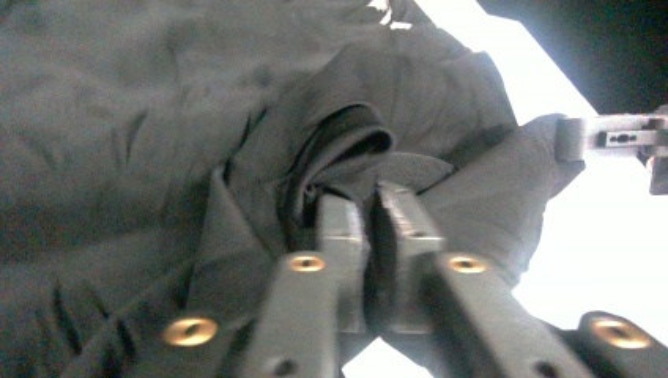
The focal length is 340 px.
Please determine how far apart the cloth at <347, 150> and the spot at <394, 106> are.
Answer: Somewhere around 6.7 centimeters.
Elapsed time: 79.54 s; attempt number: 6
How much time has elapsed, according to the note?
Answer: 79.54 s
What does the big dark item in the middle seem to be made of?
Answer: Fabric
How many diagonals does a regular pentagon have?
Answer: A regular pentagon has five diagonals.
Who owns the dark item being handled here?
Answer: Can't tell from the photo
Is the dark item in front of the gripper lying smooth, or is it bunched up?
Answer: Bunched up and wrinkled
